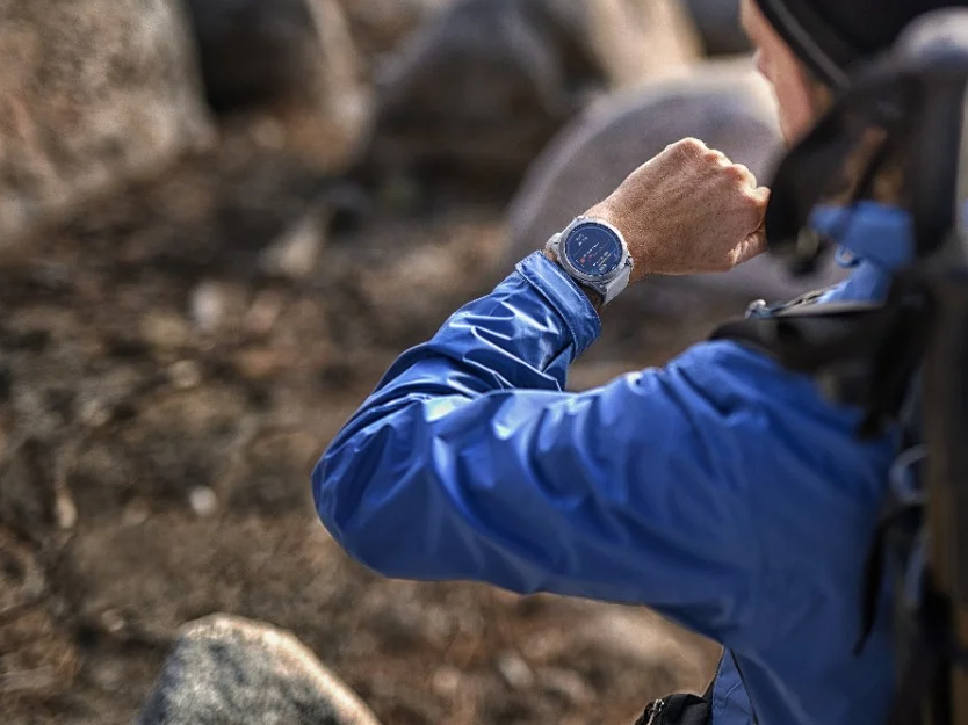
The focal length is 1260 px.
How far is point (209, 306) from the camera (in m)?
4.50
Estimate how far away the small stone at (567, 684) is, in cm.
284.2
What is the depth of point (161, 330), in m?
4.28
